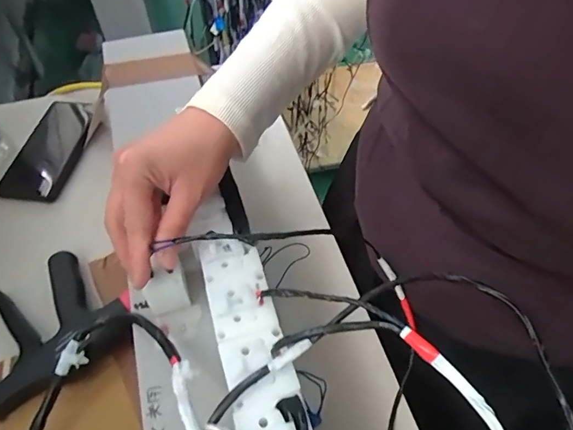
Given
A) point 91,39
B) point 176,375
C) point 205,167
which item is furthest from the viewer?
point 91,39

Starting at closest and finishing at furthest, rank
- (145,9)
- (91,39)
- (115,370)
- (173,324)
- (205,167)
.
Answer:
1. (205,167)
2. (173,324)
3. (115,370)
4. (145,9)
5. (91,39)

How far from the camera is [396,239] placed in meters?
0.388

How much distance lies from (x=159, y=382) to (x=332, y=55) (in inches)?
12.04

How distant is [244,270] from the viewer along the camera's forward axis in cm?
32.1

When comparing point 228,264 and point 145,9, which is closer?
point 228,264

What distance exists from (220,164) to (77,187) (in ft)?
0.987

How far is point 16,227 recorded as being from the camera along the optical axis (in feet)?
1.610

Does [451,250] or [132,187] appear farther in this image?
[451,250]

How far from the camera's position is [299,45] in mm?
341

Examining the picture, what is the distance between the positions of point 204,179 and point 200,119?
44 millimetres

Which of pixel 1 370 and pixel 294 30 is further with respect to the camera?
pixel 1 370

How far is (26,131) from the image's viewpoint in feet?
1.822

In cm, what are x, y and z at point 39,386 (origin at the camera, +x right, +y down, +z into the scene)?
(-21.5, 14.8, 35.4)

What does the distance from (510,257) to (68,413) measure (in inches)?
14.91

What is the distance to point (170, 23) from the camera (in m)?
1.091

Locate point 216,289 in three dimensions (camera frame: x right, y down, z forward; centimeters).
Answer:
(-5.2, 5.6, 31.0)

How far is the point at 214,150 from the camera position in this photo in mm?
304

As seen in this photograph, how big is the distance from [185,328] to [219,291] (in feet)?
0.167

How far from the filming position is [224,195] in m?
0.351

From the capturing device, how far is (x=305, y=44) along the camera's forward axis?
34.4cm

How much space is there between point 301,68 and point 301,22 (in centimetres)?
3.5

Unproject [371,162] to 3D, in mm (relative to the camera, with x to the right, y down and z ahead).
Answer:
(83, -51, 415)
